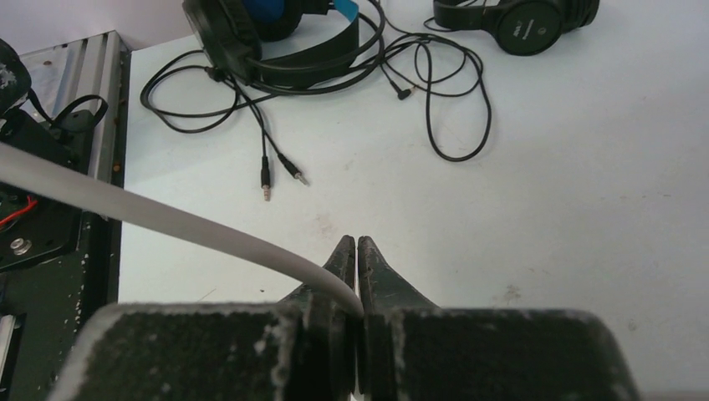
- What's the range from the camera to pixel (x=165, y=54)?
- approximately 19.0 in
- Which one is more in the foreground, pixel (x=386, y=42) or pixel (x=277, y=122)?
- pixel (x=277, y=122)
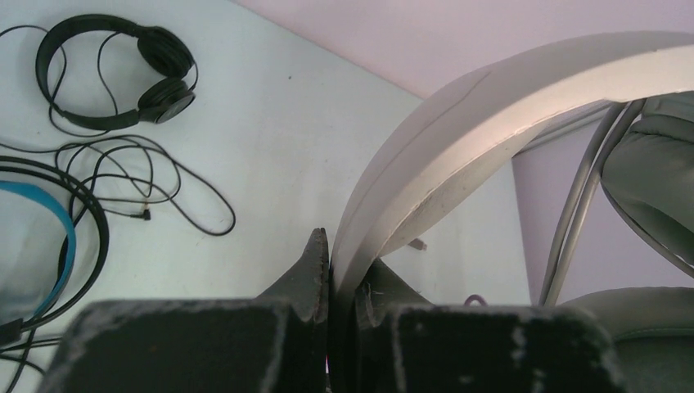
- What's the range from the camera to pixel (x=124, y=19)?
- approximately 18.3 in
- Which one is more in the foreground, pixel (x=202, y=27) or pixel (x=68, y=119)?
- pixel (x=68, y=119)
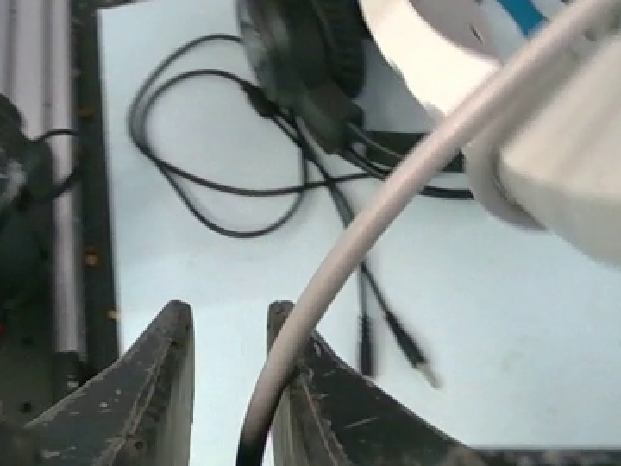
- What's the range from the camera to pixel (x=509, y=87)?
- approximately 4.2 in
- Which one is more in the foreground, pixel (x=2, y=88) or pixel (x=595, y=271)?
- pixel (x=595, y=271)
